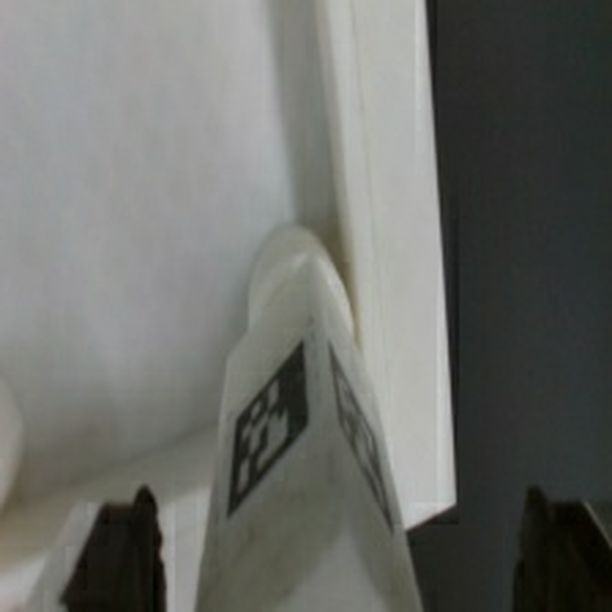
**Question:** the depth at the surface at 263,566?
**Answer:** Roughly 2.8 inches

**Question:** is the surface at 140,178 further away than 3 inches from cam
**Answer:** Yes

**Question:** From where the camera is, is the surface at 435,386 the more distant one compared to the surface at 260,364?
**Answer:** Yes

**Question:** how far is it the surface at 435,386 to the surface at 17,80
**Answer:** Roughly 5.7 inches

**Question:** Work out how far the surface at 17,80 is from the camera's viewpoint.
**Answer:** Roughly 5.4 inches

